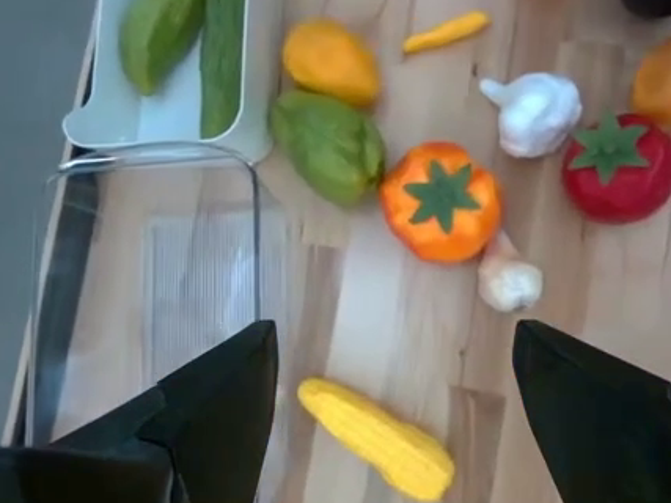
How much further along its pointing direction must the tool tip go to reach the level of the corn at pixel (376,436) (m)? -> Approximately 0.184 m.
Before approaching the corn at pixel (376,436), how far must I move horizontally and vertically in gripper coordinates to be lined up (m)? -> 0.008 m right, then 0.173 m down.
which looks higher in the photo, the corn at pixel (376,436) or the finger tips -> The finger tips.
